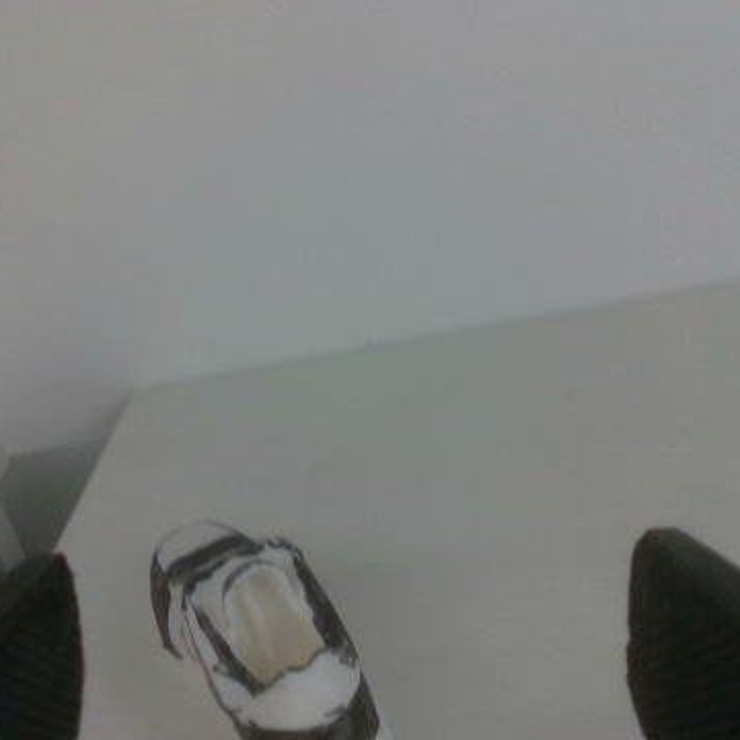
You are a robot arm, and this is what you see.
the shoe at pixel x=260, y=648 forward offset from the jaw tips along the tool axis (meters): 0.146
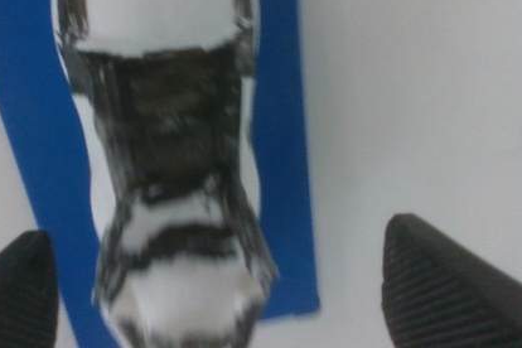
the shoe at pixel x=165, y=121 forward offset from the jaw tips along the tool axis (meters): 0.018
